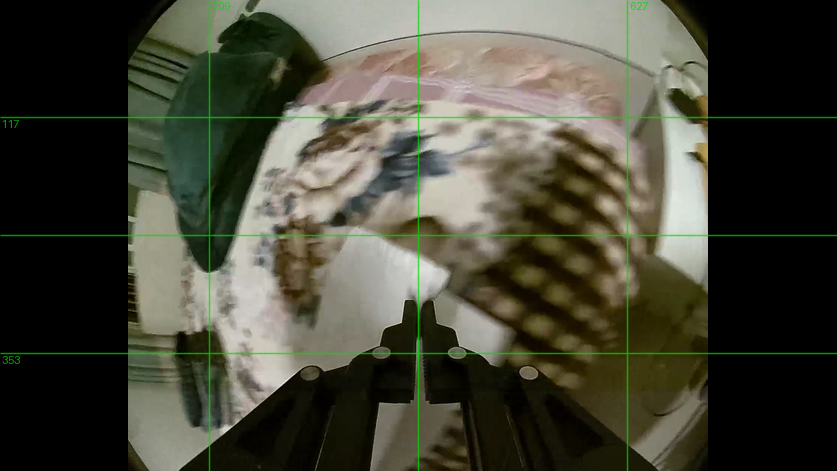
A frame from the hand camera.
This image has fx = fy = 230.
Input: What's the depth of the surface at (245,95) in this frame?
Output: about 12.7 inches
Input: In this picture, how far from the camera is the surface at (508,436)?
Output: about 1.4 inches
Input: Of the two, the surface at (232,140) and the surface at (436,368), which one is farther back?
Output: the surface at (232,140)
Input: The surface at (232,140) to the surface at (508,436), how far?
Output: about 22.8 inches
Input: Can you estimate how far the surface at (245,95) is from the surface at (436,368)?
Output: about 22.4 inches
